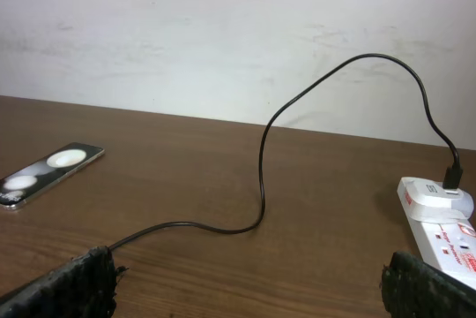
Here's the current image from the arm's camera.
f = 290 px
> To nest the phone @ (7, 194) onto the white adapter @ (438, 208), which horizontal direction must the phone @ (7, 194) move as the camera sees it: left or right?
right
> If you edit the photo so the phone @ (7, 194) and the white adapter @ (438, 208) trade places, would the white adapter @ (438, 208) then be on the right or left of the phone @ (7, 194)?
left
